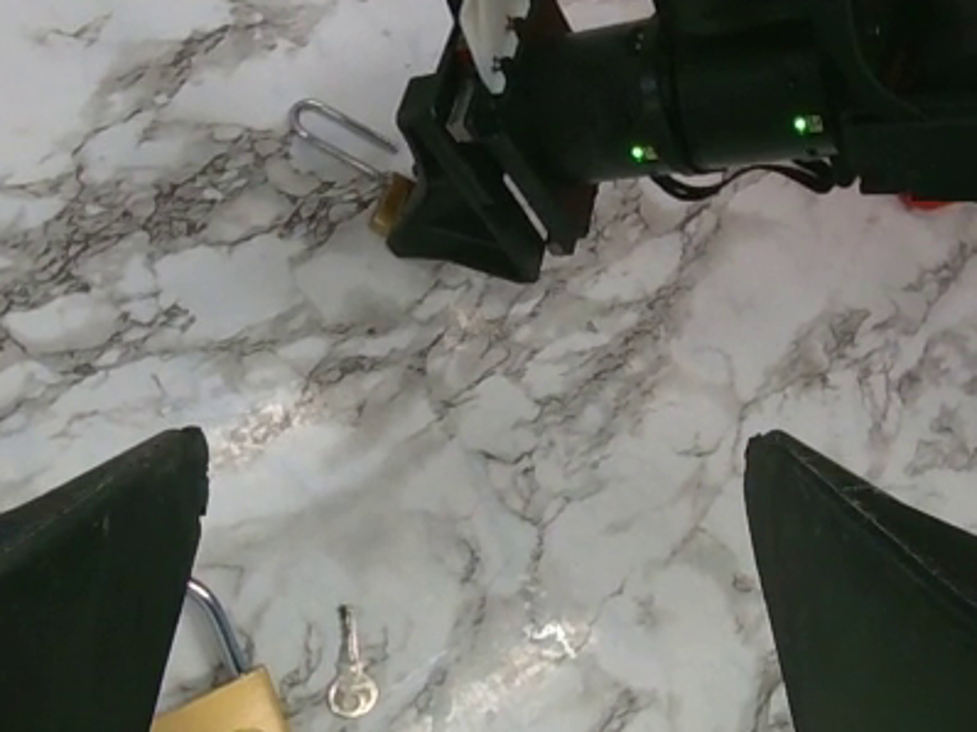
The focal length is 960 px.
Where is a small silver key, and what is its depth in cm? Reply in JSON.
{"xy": [354, 693], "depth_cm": 38.3}
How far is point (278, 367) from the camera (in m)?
0.407
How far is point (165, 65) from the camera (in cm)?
42.1
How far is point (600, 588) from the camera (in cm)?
44.9
